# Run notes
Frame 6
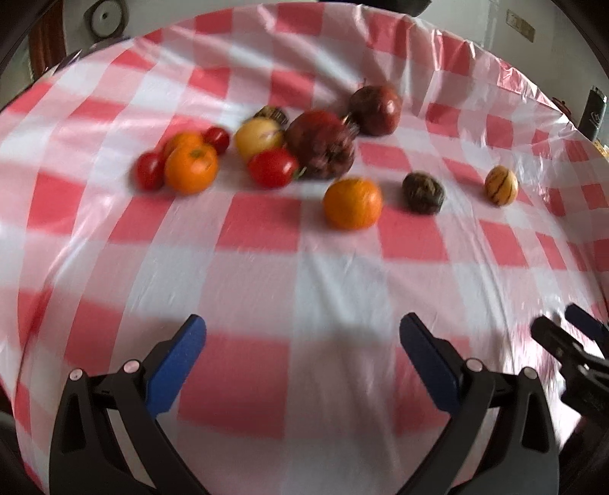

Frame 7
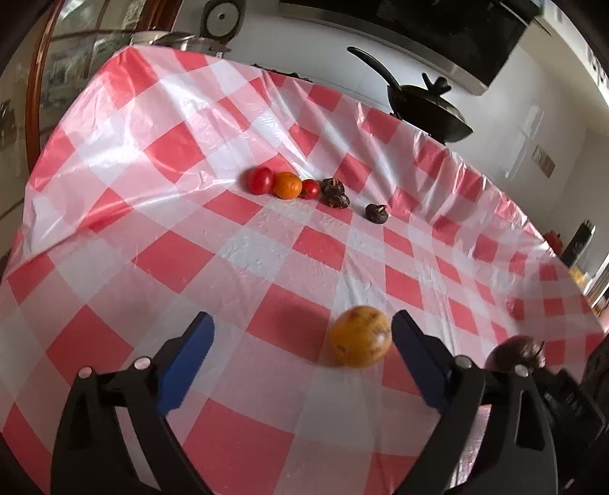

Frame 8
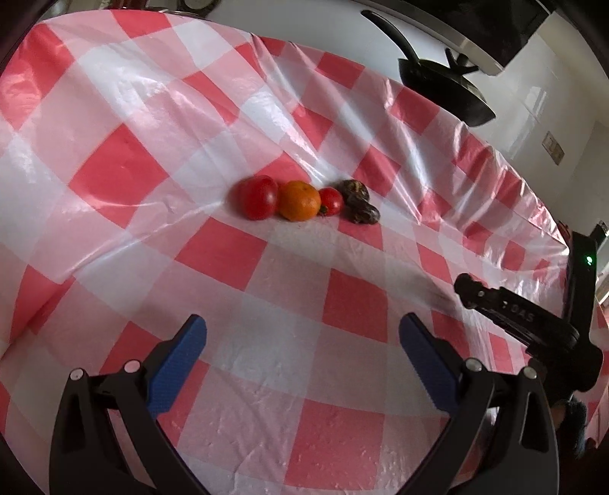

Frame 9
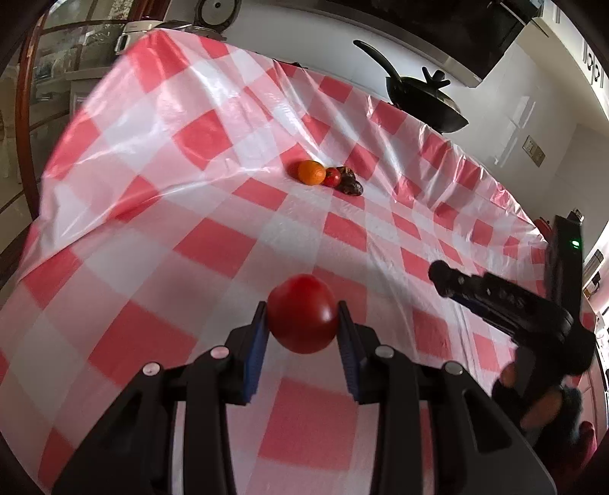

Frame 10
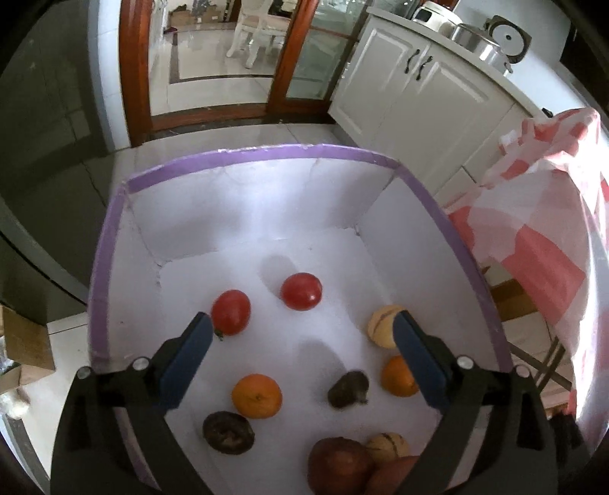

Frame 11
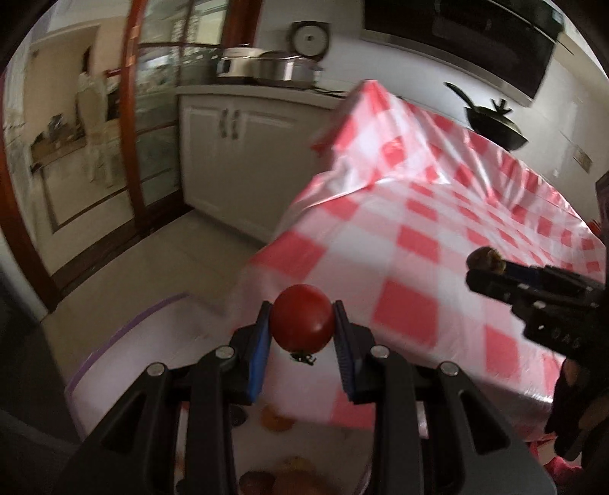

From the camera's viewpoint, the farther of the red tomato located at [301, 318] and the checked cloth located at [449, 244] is the checked cloth.
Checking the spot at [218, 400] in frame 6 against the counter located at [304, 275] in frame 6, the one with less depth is the spot at [218, 400] in frame 6.
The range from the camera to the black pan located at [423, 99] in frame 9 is 486 mm.
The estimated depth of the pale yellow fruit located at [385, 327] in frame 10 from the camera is 212 mm.
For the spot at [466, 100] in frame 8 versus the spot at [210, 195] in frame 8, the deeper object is the spot at [466, 100] in frame 8.
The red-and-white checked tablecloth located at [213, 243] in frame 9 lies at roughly 190 mm from the camera.
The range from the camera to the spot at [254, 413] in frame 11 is 269 mm.
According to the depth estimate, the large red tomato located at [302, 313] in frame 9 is 99 mm from the camera.
